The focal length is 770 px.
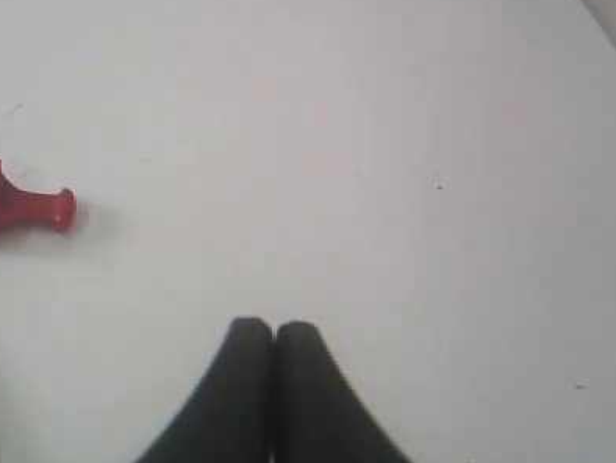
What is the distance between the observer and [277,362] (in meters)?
0.101

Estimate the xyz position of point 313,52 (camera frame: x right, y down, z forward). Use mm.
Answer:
(4, -124, 526)

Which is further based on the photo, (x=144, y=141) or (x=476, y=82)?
(x=476, y=82)

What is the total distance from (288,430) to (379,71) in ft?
1.488

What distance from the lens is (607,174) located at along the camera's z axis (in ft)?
1.497

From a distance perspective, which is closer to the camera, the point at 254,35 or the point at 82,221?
the point at 82,221

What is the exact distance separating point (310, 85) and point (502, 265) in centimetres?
18.0

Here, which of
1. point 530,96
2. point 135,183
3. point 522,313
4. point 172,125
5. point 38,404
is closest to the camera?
point 38,404

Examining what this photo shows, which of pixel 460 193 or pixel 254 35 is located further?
pixel 254 35

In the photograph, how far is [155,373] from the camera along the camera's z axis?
313 mm

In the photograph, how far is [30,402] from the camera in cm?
29.6

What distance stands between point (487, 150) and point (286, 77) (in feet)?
0.445

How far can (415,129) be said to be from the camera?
18.44 inches

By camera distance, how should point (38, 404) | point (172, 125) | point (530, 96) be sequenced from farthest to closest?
1. point (530, 96)
2. point (172, 125)
3. point (38, 404)

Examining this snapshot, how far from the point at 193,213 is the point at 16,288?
0.302 ft

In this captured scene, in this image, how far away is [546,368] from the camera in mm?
340

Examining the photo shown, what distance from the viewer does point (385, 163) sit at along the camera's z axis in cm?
43.9

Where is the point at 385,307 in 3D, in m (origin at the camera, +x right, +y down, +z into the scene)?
(0.035, 0.034, 0.355)

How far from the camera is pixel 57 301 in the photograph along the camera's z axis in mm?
334

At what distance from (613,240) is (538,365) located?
4.18 inches

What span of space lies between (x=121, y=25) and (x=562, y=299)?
0.340 meters

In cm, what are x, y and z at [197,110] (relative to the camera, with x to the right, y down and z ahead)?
(-6.6, -7.3, 45.7)

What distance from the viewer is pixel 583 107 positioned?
1.675 ft
